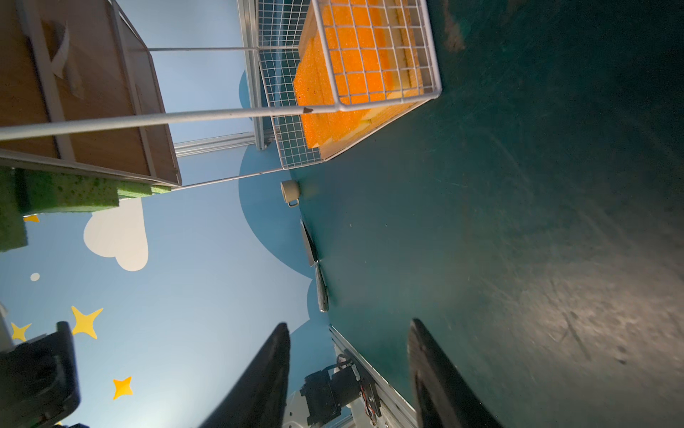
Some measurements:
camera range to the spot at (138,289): 0.764 m
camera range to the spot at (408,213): 0.242 m
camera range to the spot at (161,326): 0.761 m
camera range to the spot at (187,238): 0.833 m
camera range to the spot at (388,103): 0.160 m
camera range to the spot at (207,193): 0.882 m
